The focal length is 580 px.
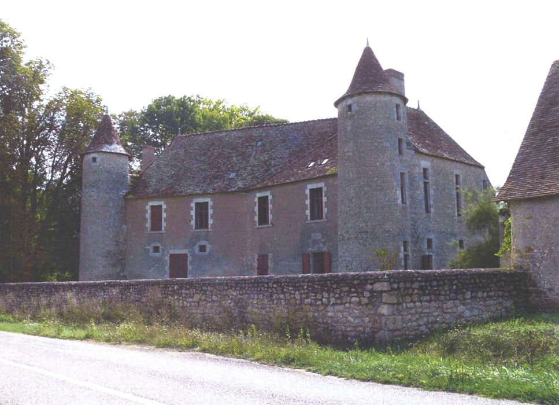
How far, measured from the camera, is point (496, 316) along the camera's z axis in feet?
42.7

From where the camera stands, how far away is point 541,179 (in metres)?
14.6

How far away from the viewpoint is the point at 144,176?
32.3 meters

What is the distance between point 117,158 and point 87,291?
1415cm

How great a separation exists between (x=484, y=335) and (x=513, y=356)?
1182 mm

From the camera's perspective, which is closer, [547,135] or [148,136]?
[547,135]

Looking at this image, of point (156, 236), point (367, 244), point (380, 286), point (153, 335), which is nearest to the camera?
point (380, 286)

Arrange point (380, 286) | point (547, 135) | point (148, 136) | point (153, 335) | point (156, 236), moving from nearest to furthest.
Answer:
point (380, 286) → point (153, 335) → point (547, 135) → point (156, 236) → point (148, 136)

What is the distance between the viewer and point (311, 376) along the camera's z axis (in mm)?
8391

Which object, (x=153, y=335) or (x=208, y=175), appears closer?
(x=153, y=335)

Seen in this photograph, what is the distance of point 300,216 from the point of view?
995 inches

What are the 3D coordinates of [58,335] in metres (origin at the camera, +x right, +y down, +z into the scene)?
(-5.57, 3.34, 14.54)

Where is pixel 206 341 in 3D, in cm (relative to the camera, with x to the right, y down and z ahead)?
(-147, 278, 1159)

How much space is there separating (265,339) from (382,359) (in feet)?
9.43

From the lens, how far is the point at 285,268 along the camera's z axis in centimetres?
2556

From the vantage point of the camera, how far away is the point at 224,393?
6.95 meters

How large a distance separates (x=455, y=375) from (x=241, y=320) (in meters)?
6.54

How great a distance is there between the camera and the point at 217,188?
28.6 m

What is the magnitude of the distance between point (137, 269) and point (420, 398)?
25067 mm

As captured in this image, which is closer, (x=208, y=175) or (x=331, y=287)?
(x=331, y=287)

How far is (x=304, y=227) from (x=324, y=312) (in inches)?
528

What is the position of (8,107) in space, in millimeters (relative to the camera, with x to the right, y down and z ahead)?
(-14821, -5167, 31578)

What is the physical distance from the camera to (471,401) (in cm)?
666
